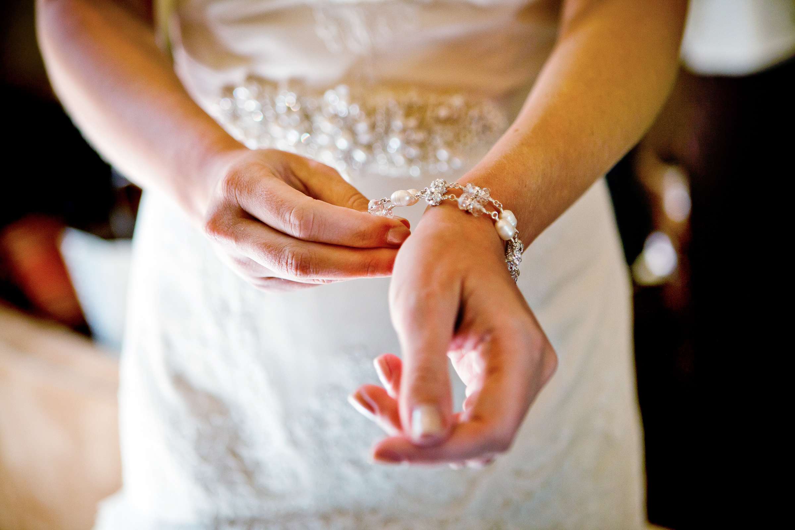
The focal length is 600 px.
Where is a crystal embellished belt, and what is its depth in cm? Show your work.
Position in the image: (364, 126)
Opposite edges: (216, 114), (498, 135)
Size in the image = √((498 - 216)² + (135 - 114)²) = 283 px
Real size ≈ 20.3 cm
Distance from the camera = focal length · real size / size in the image = 600 · 20.3 / 283 = 43.0 cm
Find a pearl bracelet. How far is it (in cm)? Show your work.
Position in the image: (467, 204)
Opposite edges: (374, 199), (518, 233)
Size in the image = √((518 - 374)² + (233 - 199)²) = 148 px
Real size ≈ 7.2 cm
Distance from the camera = focal length · real size / size in the image = 600 · 7.2 / 148 = 29.2 cm
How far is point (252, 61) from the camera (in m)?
0.44
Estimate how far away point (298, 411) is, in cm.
43.8
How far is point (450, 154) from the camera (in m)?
0.43
